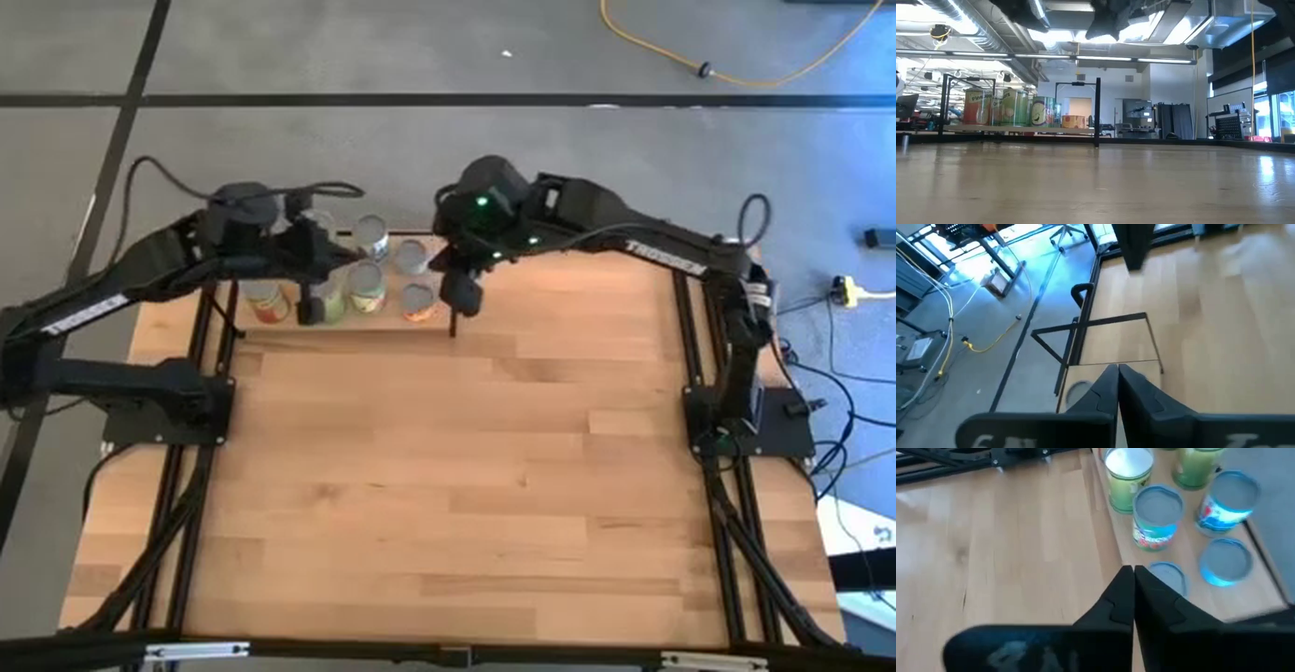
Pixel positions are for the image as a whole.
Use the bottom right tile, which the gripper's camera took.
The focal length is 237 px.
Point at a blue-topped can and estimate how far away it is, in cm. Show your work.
Location: (1226, 561)
Opposite edges: (1203, 579), (1244, 545)
Size in the image = sqrt((1244 - 1203)^2 + (579 - 545)^2) = 53 px
True size: about 6.9 cm
Depth = focal length * true size / size in the image = 237 * 6.9 / 53 = 30.9 cm
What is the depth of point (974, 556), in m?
0.434
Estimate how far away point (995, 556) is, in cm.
43.0
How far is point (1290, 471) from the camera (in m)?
1.402
